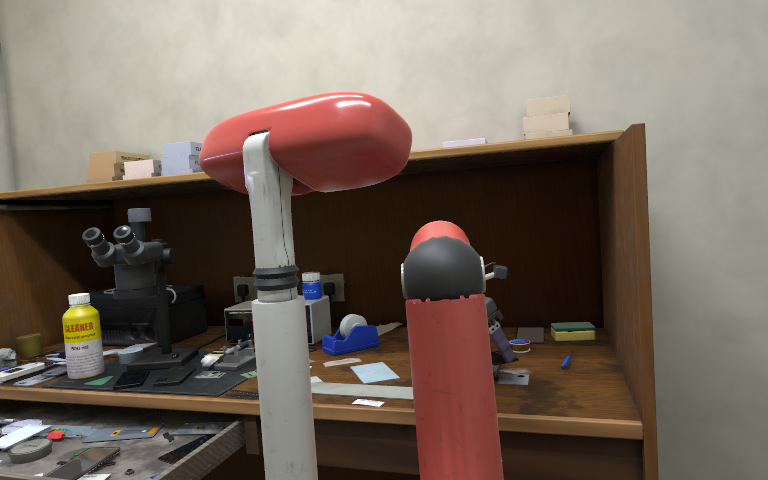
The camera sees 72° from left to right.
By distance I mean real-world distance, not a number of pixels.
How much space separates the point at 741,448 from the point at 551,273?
62.7 cm

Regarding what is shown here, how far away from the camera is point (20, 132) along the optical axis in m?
1.969

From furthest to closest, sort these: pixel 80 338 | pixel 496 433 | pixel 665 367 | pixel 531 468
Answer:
1. pixel 665 367
2. pixel 80 338
3. pixel 531 468
4. pixel 496 433

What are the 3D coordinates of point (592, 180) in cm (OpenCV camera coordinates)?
(53.8, -15.3, 136.4)

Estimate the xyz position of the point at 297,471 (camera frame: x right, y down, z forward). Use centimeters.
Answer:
(-8.3, 22.2, 50.8)

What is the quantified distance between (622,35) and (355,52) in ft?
2.365

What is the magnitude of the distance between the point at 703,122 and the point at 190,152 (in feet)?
4.483

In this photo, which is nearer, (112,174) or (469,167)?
(469,167)

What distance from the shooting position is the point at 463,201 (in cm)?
146.8

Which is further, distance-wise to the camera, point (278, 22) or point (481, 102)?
point (278, 22)

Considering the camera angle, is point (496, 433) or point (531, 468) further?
point (531, 468)

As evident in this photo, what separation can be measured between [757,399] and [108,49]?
2.205 m

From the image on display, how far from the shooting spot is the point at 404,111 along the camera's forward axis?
4.991 ft

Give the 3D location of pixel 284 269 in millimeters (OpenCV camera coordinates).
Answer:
(-95, 28, 504)

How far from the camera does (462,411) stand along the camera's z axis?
1.876 ft

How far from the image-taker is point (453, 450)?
1.865 ft

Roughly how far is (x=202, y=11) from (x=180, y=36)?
11.2 centimetres

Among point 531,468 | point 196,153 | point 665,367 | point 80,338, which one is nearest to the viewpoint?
point 531,468

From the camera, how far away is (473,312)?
59.2cm

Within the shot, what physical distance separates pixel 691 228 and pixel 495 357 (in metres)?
0.675

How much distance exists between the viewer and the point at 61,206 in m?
1.642

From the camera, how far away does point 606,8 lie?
52.90 inches

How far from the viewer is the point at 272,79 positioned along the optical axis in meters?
1.641
